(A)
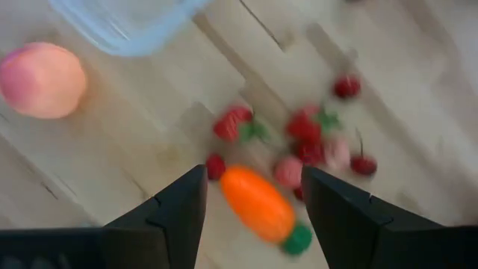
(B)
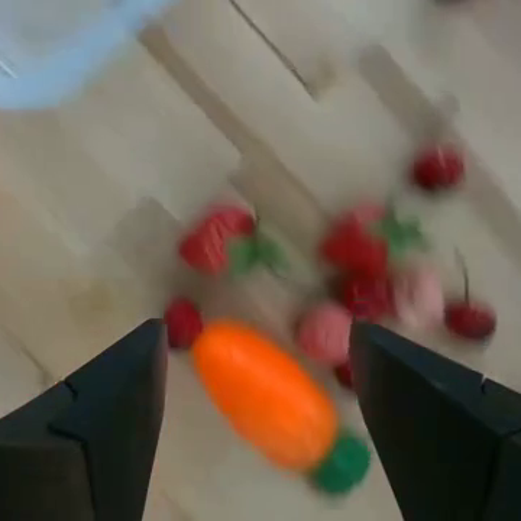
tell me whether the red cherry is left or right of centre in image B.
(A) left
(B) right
B
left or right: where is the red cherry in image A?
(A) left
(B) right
B
